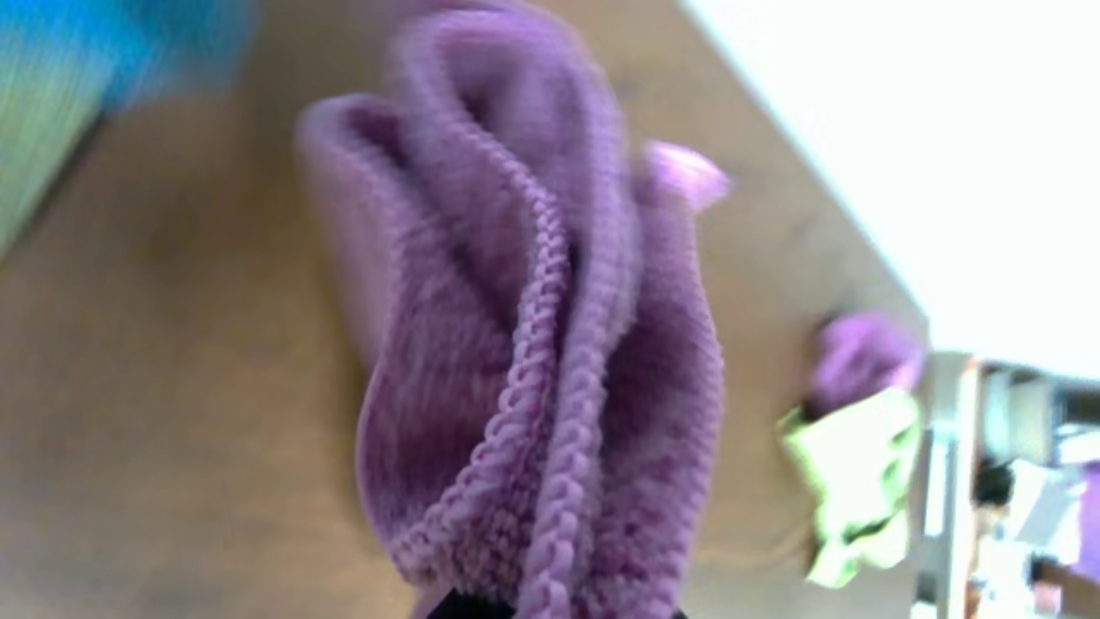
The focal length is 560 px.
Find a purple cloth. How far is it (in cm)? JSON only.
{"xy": [868, 355], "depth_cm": 49.9}
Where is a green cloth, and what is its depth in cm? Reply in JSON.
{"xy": [853, 449], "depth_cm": 46.1}
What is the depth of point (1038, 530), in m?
1.120
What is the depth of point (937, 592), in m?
0.918
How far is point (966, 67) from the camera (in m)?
0.402
